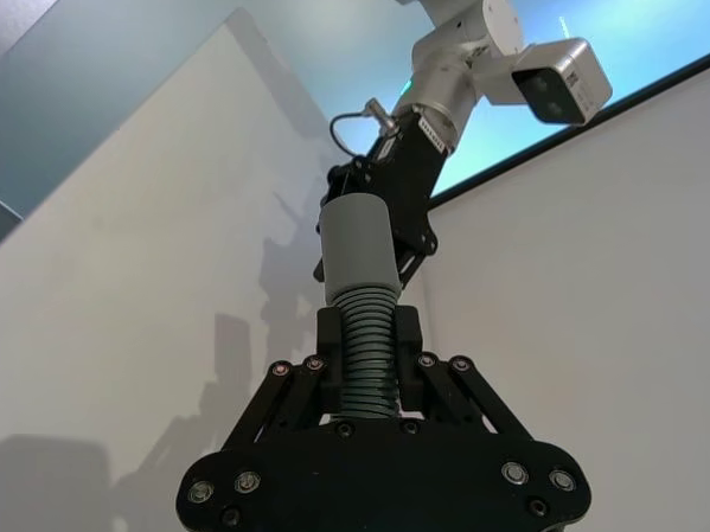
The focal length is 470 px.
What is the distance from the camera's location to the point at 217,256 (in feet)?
1.090

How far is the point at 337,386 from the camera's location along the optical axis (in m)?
0.148

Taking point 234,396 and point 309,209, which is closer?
point 234,396

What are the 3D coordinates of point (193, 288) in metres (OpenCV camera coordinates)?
(-0.102, 0.014, 0.294)

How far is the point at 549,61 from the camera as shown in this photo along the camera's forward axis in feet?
0.870

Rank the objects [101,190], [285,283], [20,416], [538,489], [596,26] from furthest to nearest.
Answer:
1. [596,26]
2. [285,283]
3. [101,190]
4. [20,416]
5. [538,489]

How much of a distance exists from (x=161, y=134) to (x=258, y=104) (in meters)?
0.219

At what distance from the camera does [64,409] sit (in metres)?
0.183

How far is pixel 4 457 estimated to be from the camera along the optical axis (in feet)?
0.516

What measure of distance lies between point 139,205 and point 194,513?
232 mm

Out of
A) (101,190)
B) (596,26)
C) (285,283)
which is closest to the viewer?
(101,190)

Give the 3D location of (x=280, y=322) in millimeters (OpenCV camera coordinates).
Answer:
(-58, 44, 363)

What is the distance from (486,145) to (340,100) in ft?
0.983

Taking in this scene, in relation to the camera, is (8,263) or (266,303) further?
(266,303)

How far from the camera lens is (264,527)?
95 mm

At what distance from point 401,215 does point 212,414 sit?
0.171 m

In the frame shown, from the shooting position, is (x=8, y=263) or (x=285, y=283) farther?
(x=285, y=283)

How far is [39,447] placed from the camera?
16.9 centimetres

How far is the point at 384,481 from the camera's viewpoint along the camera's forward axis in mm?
106

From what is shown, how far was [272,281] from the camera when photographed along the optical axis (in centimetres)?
38.2

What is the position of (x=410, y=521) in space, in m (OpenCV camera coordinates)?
(0.012, 0.054, 0.098)

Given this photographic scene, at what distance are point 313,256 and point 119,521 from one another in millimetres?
320

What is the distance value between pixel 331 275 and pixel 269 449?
0.078m
